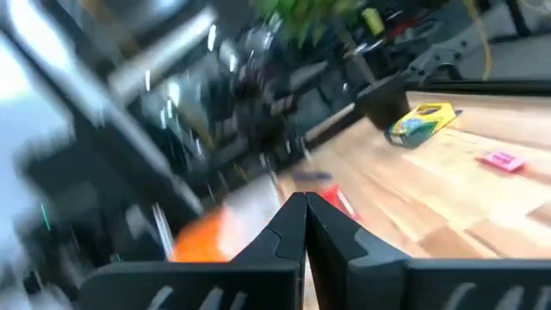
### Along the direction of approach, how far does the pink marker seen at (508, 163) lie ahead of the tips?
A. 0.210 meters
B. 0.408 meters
A

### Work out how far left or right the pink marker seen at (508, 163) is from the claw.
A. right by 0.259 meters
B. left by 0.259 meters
A

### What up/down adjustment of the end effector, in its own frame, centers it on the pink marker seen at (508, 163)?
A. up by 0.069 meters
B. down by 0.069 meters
B

